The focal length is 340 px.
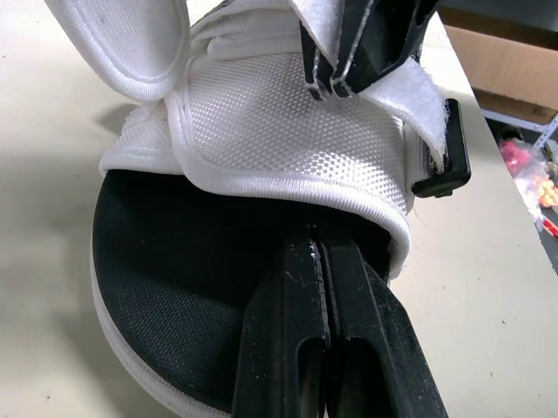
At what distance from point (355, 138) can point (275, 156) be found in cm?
2.1

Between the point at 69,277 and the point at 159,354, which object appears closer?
the point at 159,354

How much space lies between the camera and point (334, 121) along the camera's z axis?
0.284ft

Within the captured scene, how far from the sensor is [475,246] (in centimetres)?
15.9

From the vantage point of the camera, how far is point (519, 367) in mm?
122

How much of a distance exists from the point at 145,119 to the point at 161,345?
74mm

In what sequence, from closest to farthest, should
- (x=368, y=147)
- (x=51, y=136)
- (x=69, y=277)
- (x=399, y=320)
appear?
(x=399, y=320)
(x=368, y=147)
(x=69, y=277)
(x=51, y=136)

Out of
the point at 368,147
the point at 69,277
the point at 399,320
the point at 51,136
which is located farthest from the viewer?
the point at 51,136

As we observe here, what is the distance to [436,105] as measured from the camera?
0.092 metres

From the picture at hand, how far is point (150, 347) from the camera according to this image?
8.4 cm

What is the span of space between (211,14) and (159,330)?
0.342ft

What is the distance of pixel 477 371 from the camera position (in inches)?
4.68

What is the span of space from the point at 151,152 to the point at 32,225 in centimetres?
6.3

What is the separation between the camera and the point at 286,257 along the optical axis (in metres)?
0.073

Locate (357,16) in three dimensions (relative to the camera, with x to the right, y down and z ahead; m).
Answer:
(0.015, -0.037, 0.065)

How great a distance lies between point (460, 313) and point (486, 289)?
2.0 centimetres

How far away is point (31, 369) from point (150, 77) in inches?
3.70

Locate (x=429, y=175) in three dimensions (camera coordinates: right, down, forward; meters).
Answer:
(0.043, -0.010, 0.099)

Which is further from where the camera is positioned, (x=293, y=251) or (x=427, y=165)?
(x=427, y=165)

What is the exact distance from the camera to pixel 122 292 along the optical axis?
9.2 centimetres

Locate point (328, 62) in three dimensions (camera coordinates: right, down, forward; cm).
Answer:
(1.0, -3.2, 7.3)

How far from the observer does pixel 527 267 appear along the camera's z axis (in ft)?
0.505

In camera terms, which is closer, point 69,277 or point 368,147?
point 368,147
